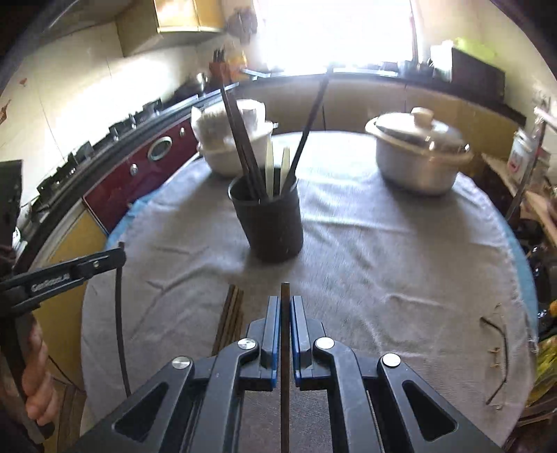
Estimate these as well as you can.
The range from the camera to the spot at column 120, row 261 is 157 millimetres.
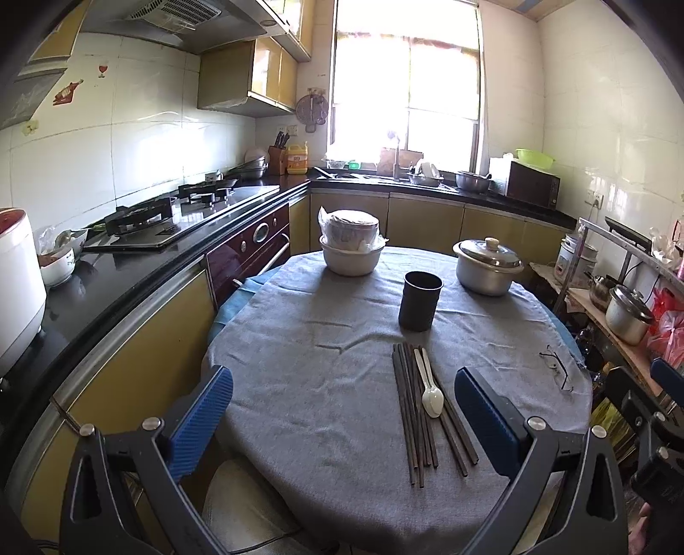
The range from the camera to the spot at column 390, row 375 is 420 millimetres.
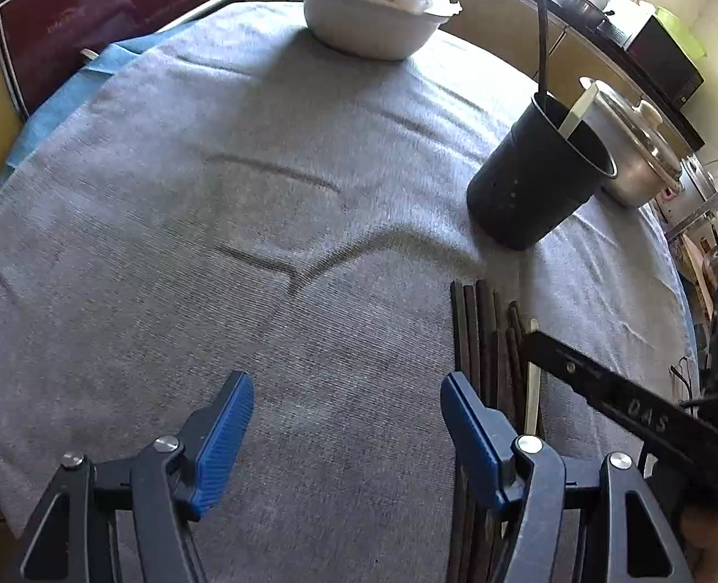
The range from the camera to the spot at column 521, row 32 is 744 millimetres.
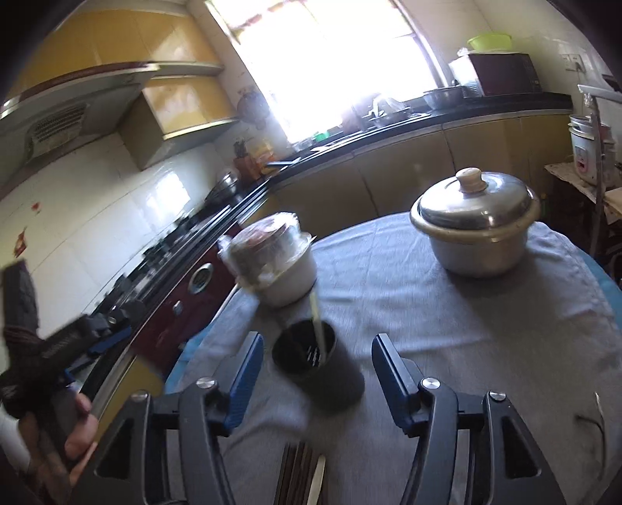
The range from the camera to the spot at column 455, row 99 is 878 millimetres.
